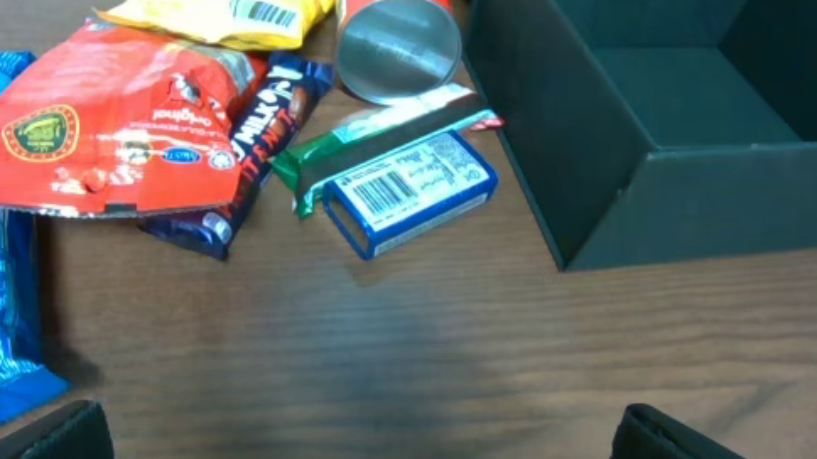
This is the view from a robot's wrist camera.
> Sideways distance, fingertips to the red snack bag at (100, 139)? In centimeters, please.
left by 10.1 centimeters
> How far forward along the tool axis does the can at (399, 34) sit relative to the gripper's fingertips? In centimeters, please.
23.2 centimeters
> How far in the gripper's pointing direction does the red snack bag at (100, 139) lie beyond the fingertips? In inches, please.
5.5 inches
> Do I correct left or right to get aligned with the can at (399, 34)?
right
